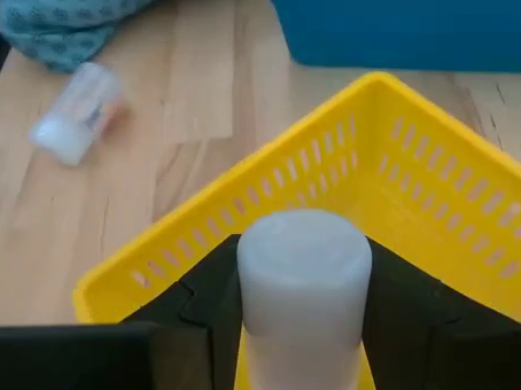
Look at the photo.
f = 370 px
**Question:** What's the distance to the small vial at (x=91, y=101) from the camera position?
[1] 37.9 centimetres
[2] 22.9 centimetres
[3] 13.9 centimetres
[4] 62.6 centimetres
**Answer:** [2] 22.9 centimetres

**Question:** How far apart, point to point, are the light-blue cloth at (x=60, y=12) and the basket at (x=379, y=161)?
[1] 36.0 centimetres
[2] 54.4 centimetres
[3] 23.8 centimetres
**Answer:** [3] 23.8 centimetres

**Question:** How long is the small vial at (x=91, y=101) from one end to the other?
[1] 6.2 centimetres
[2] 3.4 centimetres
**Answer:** [1] 6.2 centimetres

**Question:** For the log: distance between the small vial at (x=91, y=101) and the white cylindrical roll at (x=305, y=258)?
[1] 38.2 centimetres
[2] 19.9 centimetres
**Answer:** [2] 19.9 centimetres

